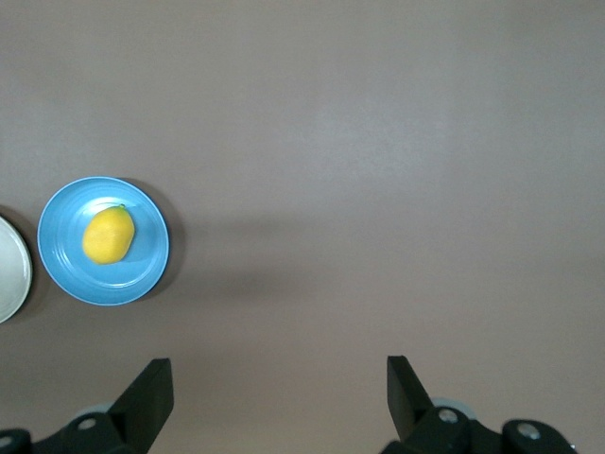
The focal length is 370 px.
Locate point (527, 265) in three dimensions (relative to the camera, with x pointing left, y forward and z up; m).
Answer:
(-0.352, 0.572, -0.058)

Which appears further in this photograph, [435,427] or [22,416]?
[22,416]

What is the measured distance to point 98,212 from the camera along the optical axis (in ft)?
1.72

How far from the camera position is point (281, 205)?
0.56 meters

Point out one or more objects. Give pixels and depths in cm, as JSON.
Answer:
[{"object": "blue plate", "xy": [67, 272], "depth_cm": 55.9}, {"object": "lemon", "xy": [108, 235], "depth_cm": 50.6}]

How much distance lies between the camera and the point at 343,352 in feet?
1.94

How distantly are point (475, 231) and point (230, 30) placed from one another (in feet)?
1.57

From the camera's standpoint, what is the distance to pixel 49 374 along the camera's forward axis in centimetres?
59.4

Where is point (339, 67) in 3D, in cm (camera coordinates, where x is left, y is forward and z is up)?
(-5.2, 53.7, 23.7)

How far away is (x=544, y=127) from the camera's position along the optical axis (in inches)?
21.49

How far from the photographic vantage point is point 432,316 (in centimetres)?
58.3

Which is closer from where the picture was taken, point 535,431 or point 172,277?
point 535,431

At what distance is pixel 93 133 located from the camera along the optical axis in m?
0.55

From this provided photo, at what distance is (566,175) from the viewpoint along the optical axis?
55.5 cm

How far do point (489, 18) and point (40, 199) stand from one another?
728 mm

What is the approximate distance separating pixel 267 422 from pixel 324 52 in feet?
1.95

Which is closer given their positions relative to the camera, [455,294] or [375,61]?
[375,61]

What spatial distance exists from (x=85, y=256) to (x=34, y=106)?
238 millimetres
